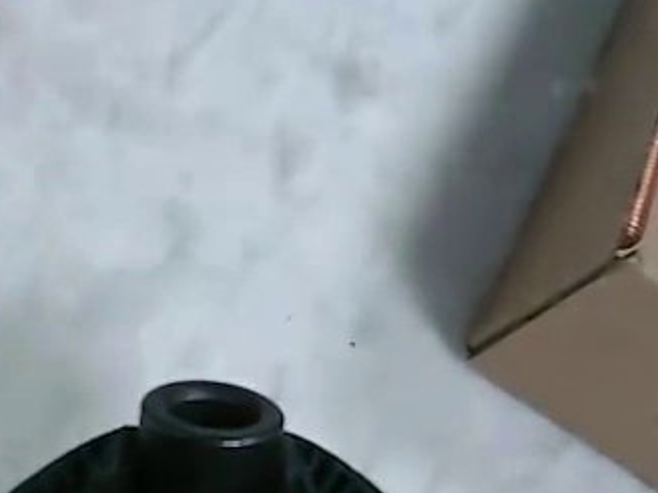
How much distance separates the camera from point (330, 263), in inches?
~7.6in
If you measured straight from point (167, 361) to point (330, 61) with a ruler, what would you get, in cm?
~8.7cm
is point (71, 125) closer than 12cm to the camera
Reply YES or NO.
NO
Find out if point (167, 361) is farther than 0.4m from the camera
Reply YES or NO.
NO
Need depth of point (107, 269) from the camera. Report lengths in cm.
~17.6cm
